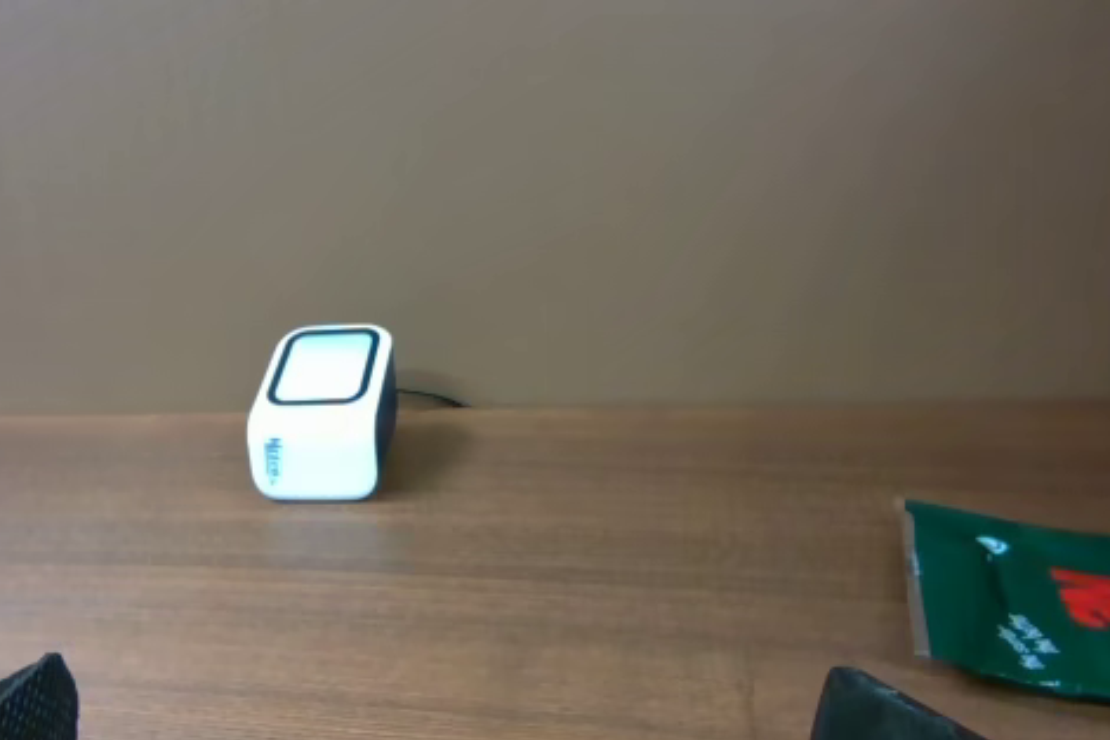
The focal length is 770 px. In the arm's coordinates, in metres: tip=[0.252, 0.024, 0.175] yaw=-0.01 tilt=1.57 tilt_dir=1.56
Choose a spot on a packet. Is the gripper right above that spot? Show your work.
Packet: pixel (1061, 611)
Spot straight below the gripper: below the image
Error right in the image: about 0.267 m
Error up in the image: about 0.208 m
Image right, in the arm's axes = (cos(yaw), sin(yaw)) = (cos(-0.01), sin(-0.01)) = (1.000, -0.010)
Image up, in the arm's axes = (-sin(yaw), cos(yaw)) = (0.010, 1.000)
Move = error right * image right + error up * image up = 0.267 * (1.000, -0.010) + 0.208 * (0.010, 1.000) = (0.269, 0.205) m
Target = tip + move = (0.252, 0.024) + (0.269, 0.205) = (0.521, 0.229) m
Length of the move = sqrt(0.269^2 + 0.205^2) = 0.338 m
Lined up (within 0.02 m)? 0.338 >= 0.02, so no
